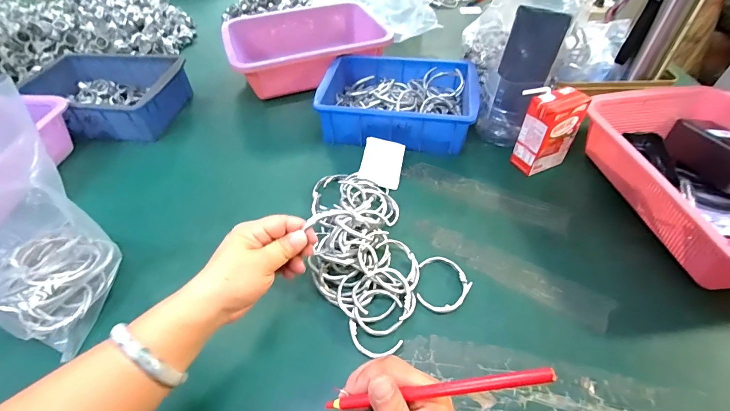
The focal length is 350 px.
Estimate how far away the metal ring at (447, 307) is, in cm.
38.9
